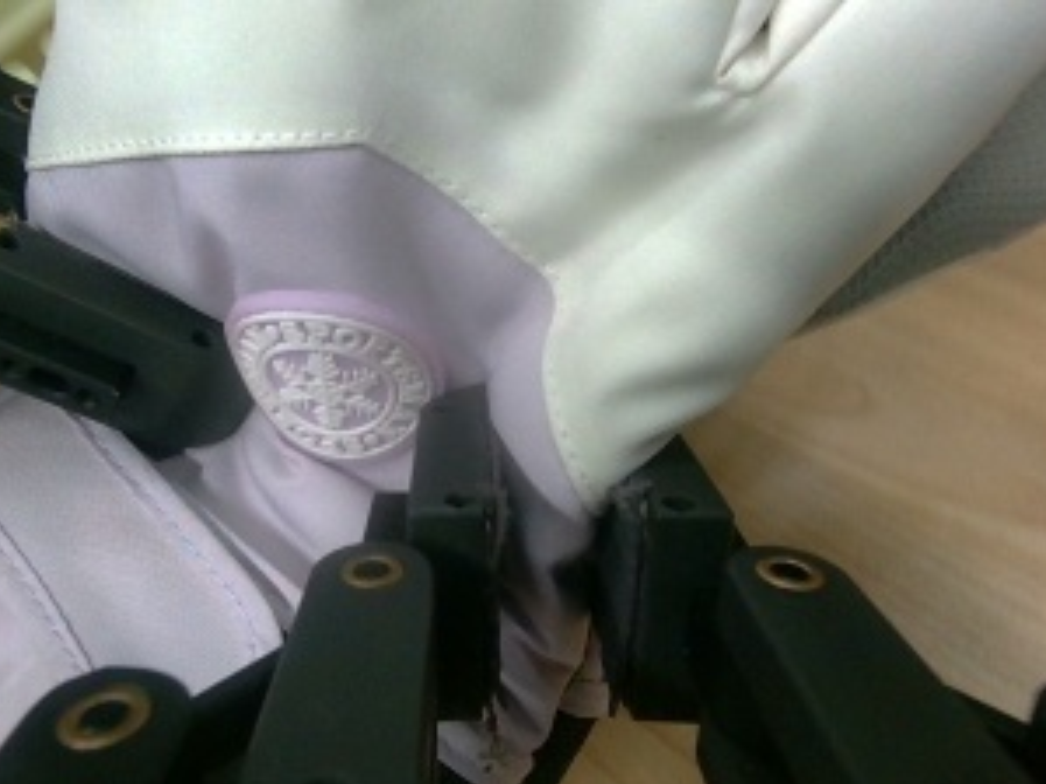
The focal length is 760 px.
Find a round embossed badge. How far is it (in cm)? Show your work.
Pixel: (334, 376)
Edges: (244, 375), (428, 398)
Span in pixels = √((428 - 244)² + (398 - 375)²) = 185 px
Real span ≈ 2.2 cm
Depth = focal length · real span / span in pixels = 760 · 2.2 / 185 = 9.0 cm
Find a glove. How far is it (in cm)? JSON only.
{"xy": [536, 201], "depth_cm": 7.6}
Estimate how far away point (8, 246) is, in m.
0.087
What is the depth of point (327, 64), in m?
0.071
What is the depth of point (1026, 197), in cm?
7.9
